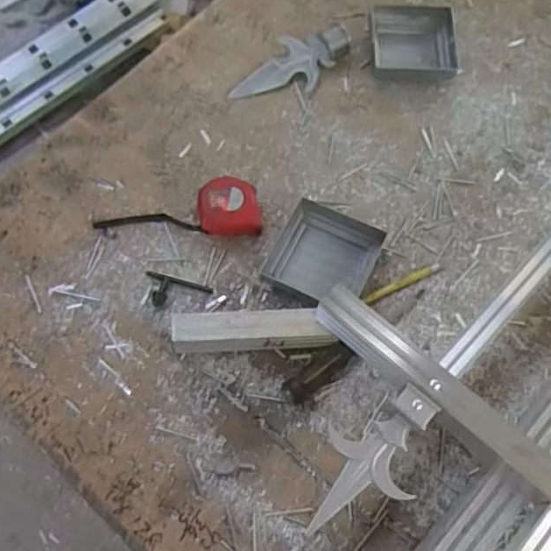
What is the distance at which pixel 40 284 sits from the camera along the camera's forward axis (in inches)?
23.07

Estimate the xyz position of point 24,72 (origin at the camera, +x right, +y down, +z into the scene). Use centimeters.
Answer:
(-58.0, -46.8, 130.6)

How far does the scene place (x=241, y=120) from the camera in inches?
26.87

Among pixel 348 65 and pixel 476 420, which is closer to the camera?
pixel 476 420

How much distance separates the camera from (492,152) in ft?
2.237

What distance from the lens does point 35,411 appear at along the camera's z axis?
53.5cm

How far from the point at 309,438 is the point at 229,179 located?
0.944 ft

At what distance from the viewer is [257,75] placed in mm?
705

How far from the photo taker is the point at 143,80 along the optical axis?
2.279 feet

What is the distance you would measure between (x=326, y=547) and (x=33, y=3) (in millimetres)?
1404

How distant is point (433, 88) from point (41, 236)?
48.9 cm

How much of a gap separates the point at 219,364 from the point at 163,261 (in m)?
0.129

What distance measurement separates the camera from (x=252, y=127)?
2.229ft

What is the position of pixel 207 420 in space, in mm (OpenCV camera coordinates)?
(-67, 143, 551)

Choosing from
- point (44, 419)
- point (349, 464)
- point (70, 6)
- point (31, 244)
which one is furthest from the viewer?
point (70, 6)

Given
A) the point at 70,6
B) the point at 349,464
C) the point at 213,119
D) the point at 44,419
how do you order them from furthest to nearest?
the point at 70,6 > the point at 213,119 > the point at 44,419 > the point at 349,464

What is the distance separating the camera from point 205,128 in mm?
677

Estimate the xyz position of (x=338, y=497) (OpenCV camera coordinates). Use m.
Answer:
(0.052, 0.185, 0.472)

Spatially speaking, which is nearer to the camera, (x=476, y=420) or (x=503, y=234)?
(x=476, y=420)

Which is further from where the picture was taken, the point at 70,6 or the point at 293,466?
the point at 70,6

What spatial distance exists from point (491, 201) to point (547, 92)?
0.562ft

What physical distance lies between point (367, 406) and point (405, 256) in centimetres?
17.1

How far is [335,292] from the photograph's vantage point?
0.529m
